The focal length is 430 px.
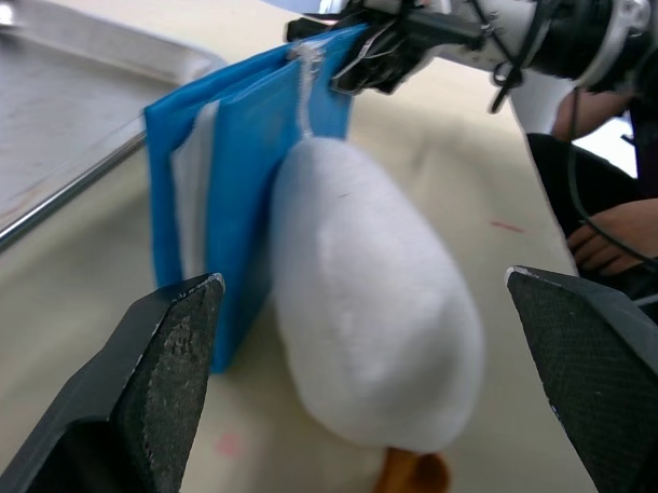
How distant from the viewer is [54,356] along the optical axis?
122 millimetres

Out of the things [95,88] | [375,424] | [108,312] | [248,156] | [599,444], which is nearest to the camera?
[599,444]

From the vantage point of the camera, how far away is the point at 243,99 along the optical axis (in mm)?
103

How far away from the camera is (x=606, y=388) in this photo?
0.067 metres

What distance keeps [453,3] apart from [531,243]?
164mm

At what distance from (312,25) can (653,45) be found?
226 mm

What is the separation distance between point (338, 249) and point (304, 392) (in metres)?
0.037

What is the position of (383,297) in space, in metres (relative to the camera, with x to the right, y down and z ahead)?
(0.012, 0.011, 0.093)

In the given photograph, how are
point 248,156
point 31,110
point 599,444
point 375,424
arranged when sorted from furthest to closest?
1. point 31,110
2. point 248,156
3. point 375,424
4. point 599,444

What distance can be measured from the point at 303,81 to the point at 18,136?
167 millimetres

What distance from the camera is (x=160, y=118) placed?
91 millimetres

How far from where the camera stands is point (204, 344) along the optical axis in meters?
0.090

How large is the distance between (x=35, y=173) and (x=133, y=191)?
0.154 feet

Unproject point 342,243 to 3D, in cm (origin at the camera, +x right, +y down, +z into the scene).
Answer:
(0.3, -0.1, 9.9)

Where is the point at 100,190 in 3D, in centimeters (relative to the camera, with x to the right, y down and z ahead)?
(-10.3, -2.5, 19.0)

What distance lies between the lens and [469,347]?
0.098m

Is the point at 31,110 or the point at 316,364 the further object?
the point at 31,110

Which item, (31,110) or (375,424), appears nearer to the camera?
(375,424)

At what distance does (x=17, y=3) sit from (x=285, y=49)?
0.305 m

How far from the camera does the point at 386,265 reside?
9.4 cm

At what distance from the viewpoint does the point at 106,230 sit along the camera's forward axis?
168 millimetres

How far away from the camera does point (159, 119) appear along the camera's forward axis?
0.090 m

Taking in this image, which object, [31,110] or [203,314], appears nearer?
[203,314]
